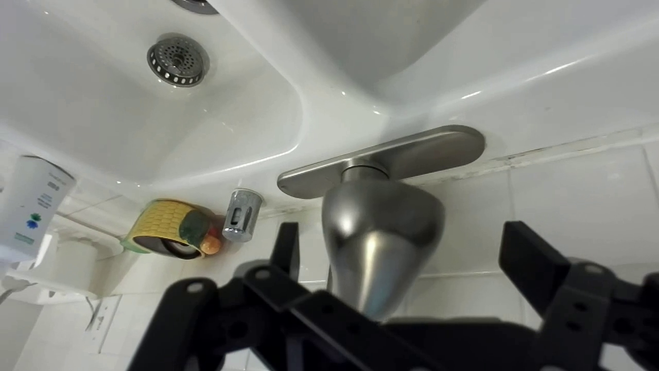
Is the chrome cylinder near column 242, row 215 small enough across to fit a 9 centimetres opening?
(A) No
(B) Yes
B
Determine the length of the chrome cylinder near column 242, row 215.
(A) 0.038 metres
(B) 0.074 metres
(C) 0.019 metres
B
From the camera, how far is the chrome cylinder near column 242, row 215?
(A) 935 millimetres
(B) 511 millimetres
B
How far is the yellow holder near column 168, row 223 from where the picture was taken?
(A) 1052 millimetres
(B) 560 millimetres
B
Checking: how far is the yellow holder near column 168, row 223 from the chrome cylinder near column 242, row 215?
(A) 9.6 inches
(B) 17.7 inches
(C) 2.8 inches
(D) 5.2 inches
D
